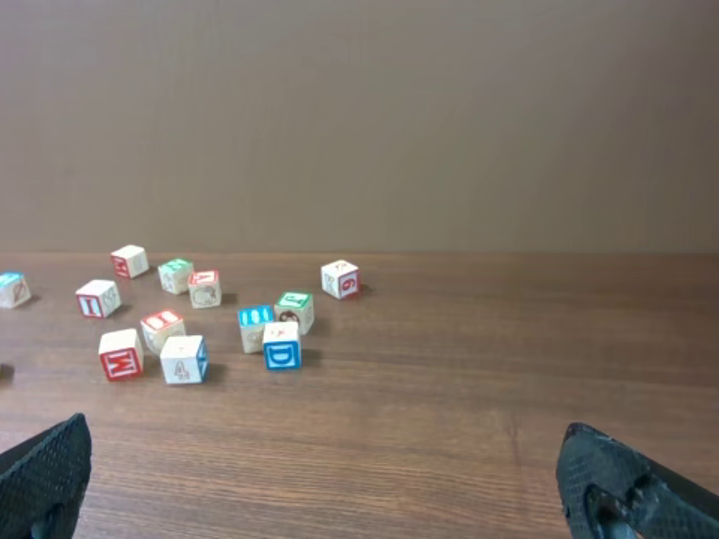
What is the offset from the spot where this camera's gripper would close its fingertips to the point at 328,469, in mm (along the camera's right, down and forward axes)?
(-14, 98, 227)

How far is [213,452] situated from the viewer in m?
0.336

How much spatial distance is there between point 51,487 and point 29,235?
74.0 cm

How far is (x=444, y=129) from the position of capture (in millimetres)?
564

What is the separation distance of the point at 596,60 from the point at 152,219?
0.565 metres

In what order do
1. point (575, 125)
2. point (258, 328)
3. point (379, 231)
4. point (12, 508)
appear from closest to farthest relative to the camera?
point (12, 508)
point (258, 328)
point (575, 125)
point (379, 231)

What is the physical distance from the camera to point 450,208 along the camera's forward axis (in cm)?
60.7

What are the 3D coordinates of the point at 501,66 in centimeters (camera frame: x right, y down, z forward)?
(15.1, -21.8, 52.9)

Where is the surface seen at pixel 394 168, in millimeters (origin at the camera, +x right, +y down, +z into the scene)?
(41, -122, 588)

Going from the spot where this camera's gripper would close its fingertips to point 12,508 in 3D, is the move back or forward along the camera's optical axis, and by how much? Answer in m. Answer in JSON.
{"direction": "back", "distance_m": 0.026}

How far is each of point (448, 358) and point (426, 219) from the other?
23.2 centimetres

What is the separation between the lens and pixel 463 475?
31.7 centimetres

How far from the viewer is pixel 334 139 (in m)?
0.578

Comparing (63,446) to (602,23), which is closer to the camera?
(63,446)

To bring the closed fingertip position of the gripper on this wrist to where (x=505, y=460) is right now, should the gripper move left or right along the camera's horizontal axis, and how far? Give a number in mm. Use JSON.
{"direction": "right", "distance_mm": 103}

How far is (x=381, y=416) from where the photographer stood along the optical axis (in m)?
0.367

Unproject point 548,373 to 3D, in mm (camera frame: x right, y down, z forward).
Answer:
(155, 85, 409)

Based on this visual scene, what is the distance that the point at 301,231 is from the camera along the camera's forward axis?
2.088 ft

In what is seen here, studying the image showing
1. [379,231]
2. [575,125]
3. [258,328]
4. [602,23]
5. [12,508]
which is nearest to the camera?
[12,508]

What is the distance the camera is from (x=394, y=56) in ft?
1.745

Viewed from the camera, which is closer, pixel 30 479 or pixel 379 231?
pixel 30 479

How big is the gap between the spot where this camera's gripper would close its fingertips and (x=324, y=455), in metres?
0.256

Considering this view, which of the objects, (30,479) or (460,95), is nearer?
(30,479)

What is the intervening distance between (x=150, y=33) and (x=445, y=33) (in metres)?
0.332

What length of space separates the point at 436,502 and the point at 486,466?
0.150 feet

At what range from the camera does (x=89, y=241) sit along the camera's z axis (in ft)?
2.199

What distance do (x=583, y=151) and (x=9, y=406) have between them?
0.623 metres
